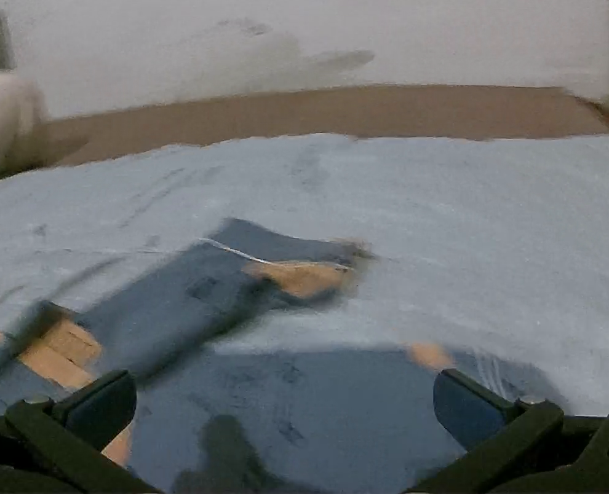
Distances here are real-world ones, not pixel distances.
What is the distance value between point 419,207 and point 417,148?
0.457ft

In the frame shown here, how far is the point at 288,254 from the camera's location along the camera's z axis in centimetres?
32.5

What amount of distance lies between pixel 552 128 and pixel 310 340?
740 millimetres

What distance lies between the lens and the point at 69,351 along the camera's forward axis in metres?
0.245

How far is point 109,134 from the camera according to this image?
1.177 meters

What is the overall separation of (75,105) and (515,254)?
5.932ft

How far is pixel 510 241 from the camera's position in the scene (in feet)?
1.028

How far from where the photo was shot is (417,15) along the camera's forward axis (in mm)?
1155

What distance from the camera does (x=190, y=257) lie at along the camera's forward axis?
12.91 inches

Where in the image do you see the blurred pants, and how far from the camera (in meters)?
(181, 306), 0.276 meters

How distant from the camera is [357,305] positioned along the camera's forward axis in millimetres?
270

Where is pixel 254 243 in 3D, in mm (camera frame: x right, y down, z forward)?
(-37, -3, 340)

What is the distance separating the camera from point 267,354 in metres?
0.233

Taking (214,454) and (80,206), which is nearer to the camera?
(214,454)

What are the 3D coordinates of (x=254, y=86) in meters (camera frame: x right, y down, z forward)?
(-0.157, -0.515, 1.406)

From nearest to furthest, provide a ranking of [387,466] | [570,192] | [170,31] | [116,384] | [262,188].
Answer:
[116,384] < [387,466] < [570,192] < [262,188] < [170,31]

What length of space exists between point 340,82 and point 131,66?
0.761 m

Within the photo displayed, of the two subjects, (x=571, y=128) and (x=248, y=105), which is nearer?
(x=571, y=128)
